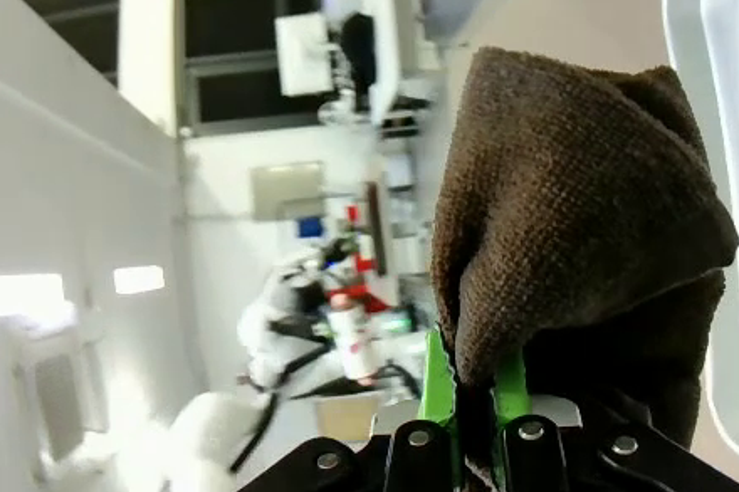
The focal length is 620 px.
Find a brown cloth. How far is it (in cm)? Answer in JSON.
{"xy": [583, 234], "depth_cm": 11.8}
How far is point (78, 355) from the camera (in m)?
2.914
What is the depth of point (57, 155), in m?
2.990
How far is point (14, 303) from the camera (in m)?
2.317
